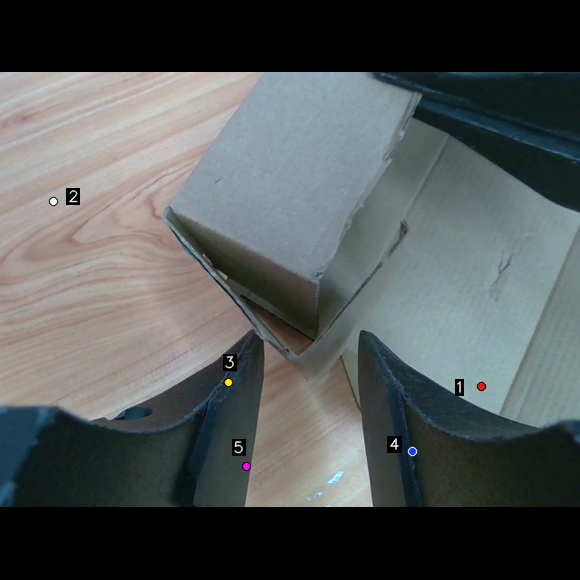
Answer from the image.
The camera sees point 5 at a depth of 11 cm.
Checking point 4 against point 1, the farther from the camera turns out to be point 1.
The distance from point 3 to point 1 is 15 cm.
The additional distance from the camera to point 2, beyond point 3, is 10 cm.
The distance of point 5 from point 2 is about 16 cm.
